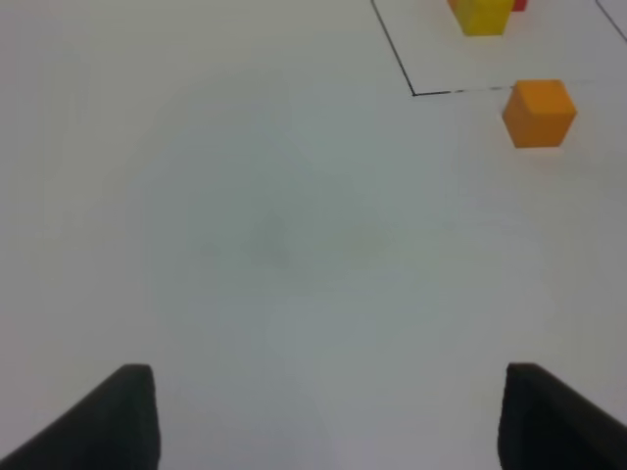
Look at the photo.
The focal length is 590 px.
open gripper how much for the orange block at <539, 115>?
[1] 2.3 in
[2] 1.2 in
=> [1] 2.3 in
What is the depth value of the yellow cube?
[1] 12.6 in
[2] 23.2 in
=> [2] 23.2 in
